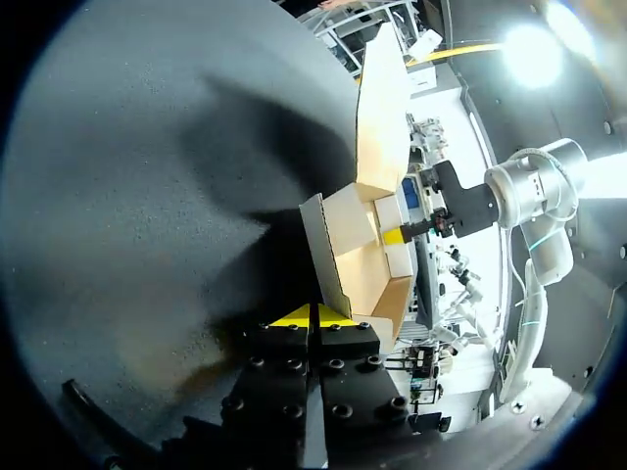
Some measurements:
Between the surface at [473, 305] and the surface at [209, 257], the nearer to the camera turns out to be the surface at [209, 257].
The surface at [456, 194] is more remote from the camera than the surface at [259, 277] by 4.8 inches.
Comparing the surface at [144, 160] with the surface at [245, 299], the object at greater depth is the surface at [245, 299].
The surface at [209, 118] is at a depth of 3.8 inches.
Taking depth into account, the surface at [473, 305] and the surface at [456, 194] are 55.8 inches apart.
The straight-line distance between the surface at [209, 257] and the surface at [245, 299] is 1.1 inches.
